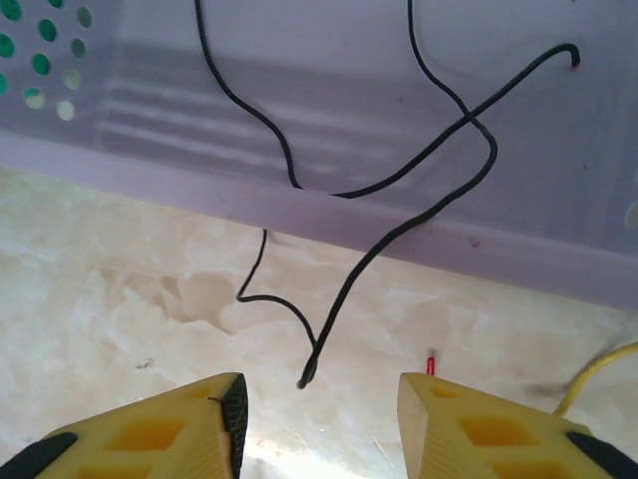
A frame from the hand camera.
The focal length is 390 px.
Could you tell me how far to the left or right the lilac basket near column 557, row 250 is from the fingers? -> 4.9 cm to the right, roughly.
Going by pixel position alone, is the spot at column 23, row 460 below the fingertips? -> Yes.
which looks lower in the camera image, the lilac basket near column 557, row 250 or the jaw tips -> The jaw tips are lower in the camera image.
